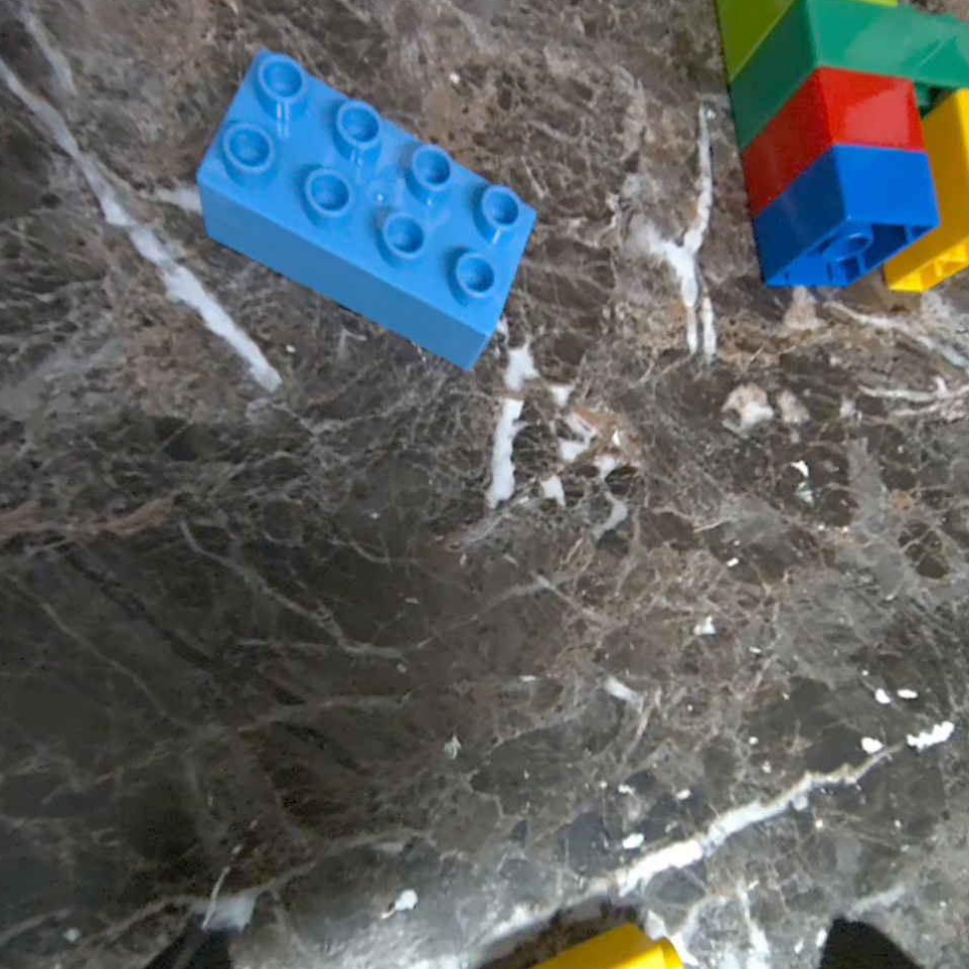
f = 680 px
### In which direction, leftward or rightward from the camera, would a sideways sweep of the yellow brick near x=966, y=138 bring it into contact with the light blue brick near x=335, y=200?
leftward

### A crop window starts centred on the image; to bring it closer to the light blue brick near x=335, y=200, should it slide right or left?
left

